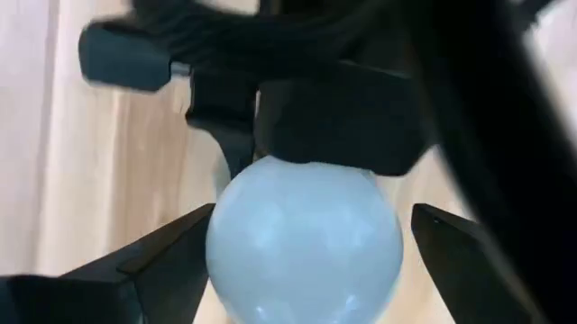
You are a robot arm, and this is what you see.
What depth does the camera see the bulb at (305, 238) at (centimeters)?
7.9
How far do I need to slide sideways to line up with the bulb at (305, 238) (centimeters)? Positive means left.
+0.7
